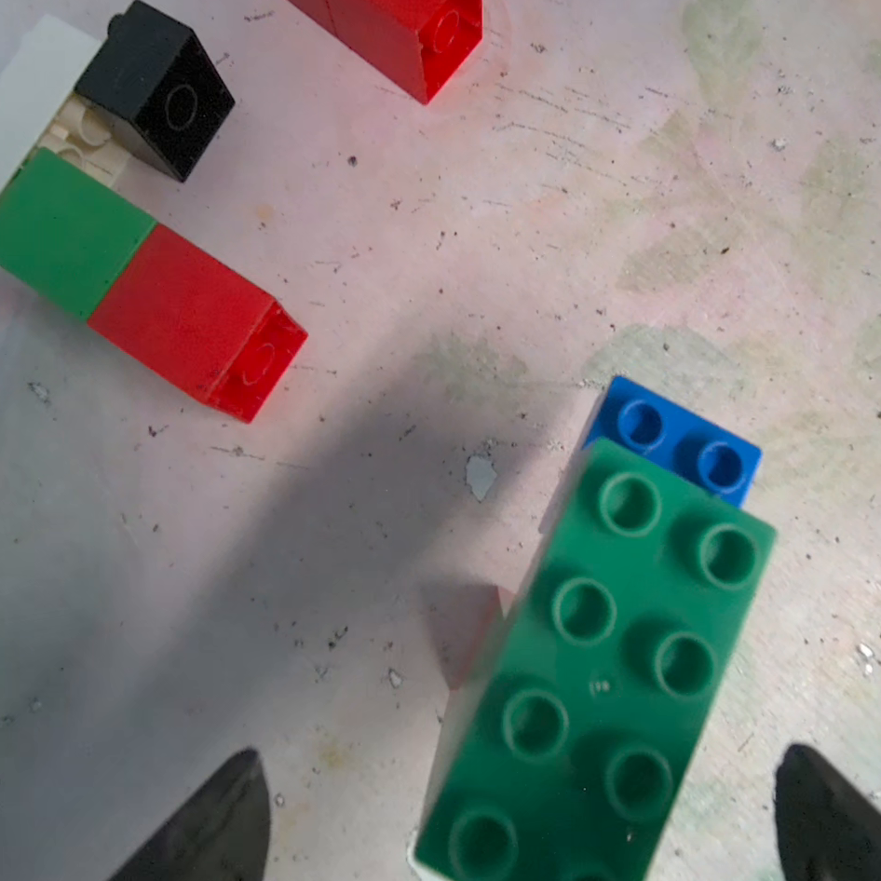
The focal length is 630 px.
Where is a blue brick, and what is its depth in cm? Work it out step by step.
Location: (637, 418)
Endpoints: (598, 409), (755, 471)
Size in the image = sqrt((755 - 598)**2 + (471 - 409)**2) = 169 px
Actual size ~ 2.8 cm
Depth = focal length * actual size / size in the image = 630 * 2.8 / 169 = 10.4 cm
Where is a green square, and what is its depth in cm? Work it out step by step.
Location: (60, 232)
Endpoints: (2, 192), (121, 272)
Size in the image = sqrt((121 - 2)**2 + (272 - 192)**2) = 143 px
Actual size ~ 3.8 cm
Depth = focal length * actual size / size in the image = 630 * 3.8 / 143 = 16.7 cm
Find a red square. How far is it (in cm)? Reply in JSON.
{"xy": [183, 313], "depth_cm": 16.1}
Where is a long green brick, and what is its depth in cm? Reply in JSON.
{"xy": [587, 698], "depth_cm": 8.9}
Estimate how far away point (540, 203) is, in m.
0.202
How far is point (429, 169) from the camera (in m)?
0.202
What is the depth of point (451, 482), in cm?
18.7
